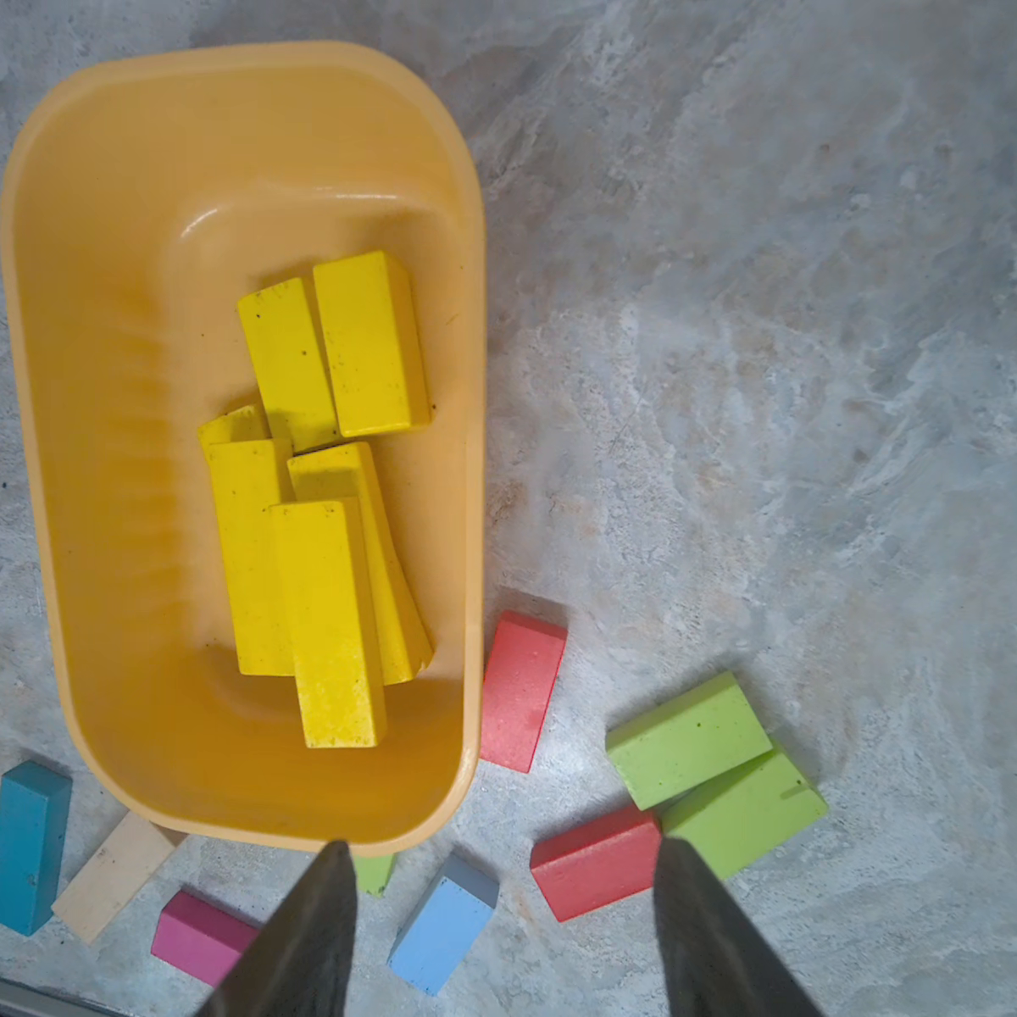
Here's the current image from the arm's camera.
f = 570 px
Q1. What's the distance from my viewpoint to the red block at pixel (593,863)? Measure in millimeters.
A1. The red block at pixel (593,863) sits about 250 millimeters away.

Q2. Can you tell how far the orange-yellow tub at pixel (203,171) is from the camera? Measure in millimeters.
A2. Maybe 218 millimeters.

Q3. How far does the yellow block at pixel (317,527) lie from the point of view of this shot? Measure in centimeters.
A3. The yellow block at pixel (317,527) sits about 20.6 centimeters away.

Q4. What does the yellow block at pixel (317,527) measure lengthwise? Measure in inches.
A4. That's around 3.5 inches.

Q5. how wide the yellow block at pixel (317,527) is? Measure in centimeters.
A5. 3.2 centimeters

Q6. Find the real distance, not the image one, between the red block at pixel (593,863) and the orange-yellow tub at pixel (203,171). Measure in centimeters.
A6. They're about 30.7 centimeters apart.

